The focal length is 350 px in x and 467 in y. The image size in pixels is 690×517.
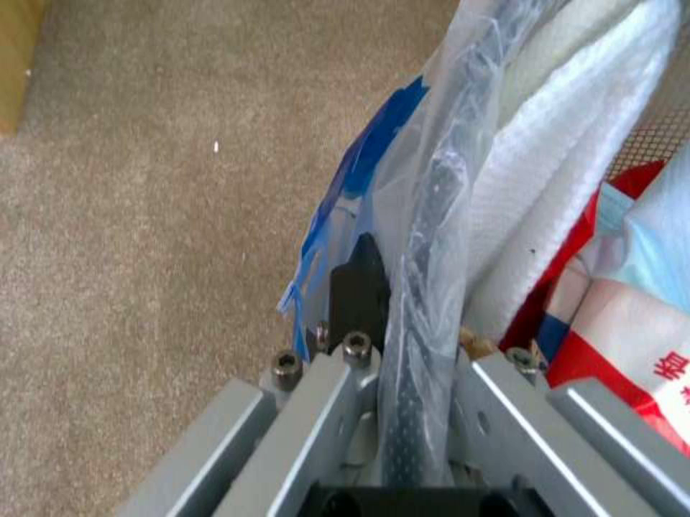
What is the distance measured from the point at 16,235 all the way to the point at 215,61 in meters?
0.272

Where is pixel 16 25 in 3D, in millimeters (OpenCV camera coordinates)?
(-374, -204, 399)

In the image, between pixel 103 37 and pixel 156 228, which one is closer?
pixel 156 228

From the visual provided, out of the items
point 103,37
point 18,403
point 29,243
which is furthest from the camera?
point 103,37

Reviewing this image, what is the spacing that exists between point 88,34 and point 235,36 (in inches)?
7.17

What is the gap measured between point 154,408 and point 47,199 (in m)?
0.213

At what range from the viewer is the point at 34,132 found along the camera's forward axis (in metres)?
0.396

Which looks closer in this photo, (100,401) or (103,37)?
(100,401)

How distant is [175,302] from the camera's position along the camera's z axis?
1.230 feet

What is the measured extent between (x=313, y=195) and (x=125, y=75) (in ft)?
0.863

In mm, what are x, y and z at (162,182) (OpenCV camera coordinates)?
(-213, -70, 410)

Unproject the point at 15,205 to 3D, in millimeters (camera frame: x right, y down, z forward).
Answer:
(-349, -46, 370)

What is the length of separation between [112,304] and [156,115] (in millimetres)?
184

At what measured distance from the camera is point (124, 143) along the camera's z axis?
41.4 centimetres

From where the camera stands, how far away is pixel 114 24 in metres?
0.457

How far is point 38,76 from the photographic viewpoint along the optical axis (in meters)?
0.415

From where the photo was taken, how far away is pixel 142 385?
346mm

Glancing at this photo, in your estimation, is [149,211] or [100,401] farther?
[149,211]

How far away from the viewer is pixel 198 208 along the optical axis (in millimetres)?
409

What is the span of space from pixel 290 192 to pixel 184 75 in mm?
186

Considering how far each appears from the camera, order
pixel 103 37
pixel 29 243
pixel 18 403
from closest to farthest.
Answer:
pixel 18 403
pixel 29 243
pixel 103 37

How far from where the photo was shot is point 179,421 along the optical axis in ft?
1.132

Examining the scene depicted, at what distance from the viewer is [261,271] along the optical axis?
404 mm
